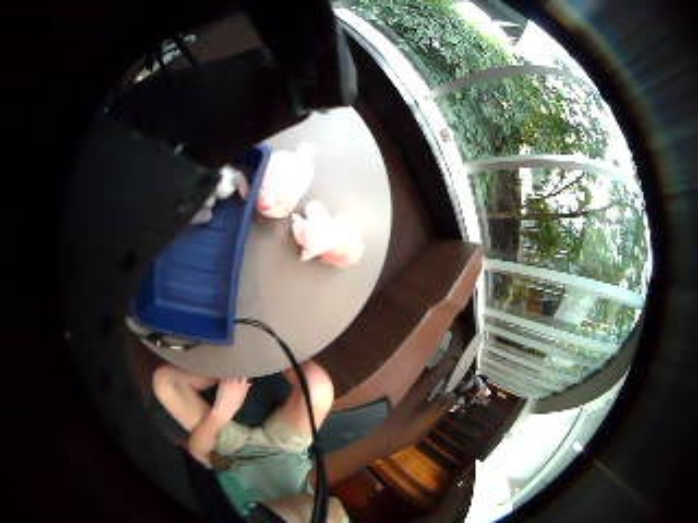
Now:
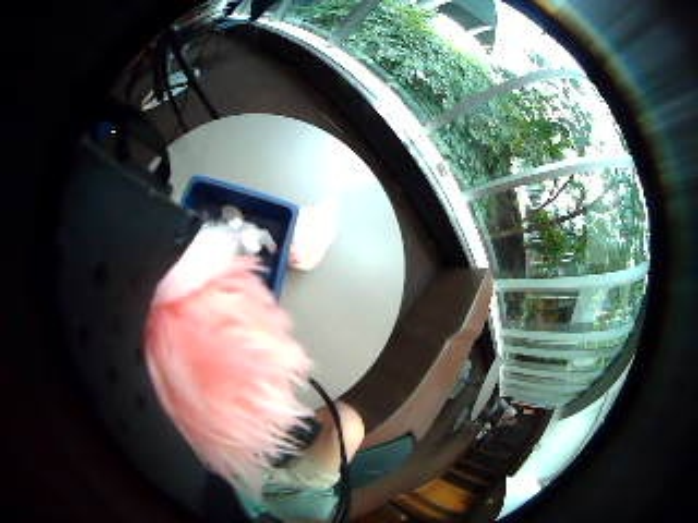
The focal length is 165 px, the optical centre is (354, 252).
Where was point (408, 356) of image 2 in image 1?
[389, 320]
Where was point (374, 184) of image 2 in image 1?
[365, 135]
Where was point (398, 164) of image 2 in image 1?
[399, 124]
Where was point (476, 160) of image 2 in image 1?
[484, 136]
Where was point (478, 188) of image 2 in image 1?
[482, 161]
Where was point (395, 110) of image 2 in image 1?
[403, 71]
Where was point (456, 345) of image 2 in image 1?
[438, 315]
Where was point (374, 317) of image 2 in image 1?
[352, 275]
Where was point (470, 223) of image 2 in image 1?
[467, 197]
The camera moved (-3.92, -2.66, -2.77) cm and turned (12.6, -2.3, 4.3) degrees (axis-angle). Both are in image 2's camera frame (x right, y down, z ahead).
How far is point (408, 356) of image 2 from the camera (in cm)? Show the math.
Match in image 1: (389, 320)
Lens distortion: too large to triangulate
Depth ≈ 84.6 cm
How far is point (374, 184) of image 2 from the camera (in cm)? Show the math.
Match in image 1: (365, 135)
Lens distortion: too large to triangulate
Depth ≈ 55.5 cm
